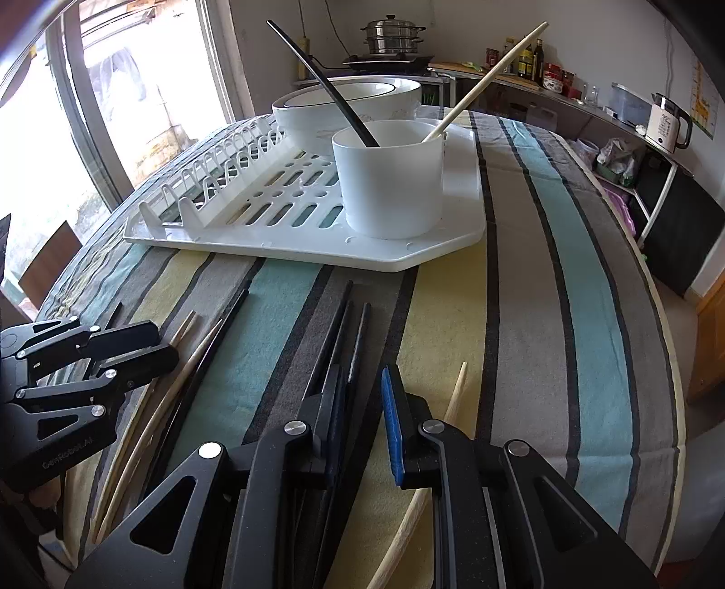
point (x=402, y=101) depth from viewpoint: 19.4 centimetres
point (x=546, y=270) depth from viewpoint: 16.0 centimetres
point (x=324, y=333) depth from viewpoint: 14.8 centimetres
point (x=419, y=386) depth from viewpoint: 12.6 centimetres
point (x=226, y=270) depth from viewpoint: 18.7 centimetres
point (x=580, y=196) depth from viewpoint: 21.4 centimetres
